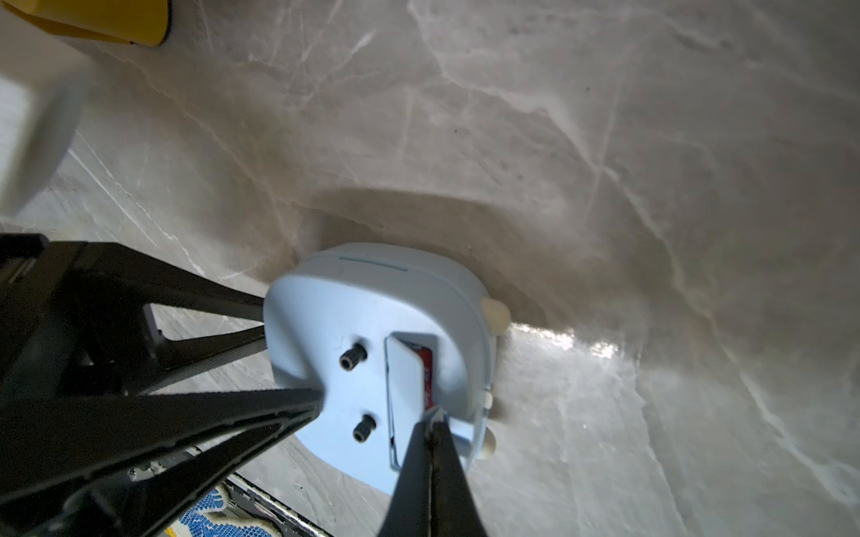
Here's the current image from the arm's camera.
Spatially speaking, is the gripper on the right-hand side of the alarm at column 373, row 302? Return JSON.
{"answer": true}
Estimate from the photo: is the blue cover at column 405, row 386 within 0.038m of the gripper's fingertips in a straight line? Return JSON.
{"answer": true}
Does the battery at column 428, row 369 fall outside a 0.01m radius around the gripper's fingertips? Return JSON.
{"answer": true}
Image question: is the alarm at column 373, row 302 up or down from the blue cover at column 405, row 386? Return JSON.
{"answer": "up"}
